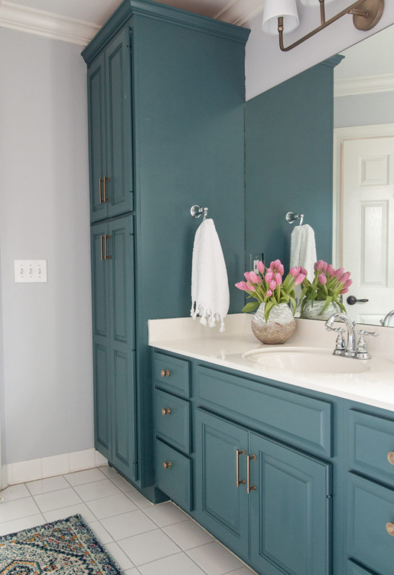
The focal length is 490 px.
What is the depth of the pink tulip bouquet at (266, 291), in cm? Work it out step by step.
Edge pixels: (235, 284), (301, 284)
True size ≈ 27.5 cm
Size in pixels = 301 − 235 = 66 px
Depth = focal length × true size ÷ size in pixels = 490 × 27.5 ÷ 66 = 204.2 cm
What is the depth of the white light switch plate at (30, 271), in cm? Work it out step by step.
Edge pixels: (13, 271), (47, 271)
True size ≈ 17.2 cm
Size in pixels = 47 − 13 = 34 px
Depth = focal length × true size ÷ size in pixels = 490 × 17.2 ÷ 34 = 247.9 cm
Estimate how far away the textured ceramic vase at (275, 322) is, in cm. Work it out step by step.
Edge pixels: (251, 324), (296, 324)
True size ≈ 18.7 cm
Size in pixels = 296 − 251 = 45 px
Depth = focal length × true size ÷ size in pixels = 490 × 18.7 ÷ 45 = 203.6 cm
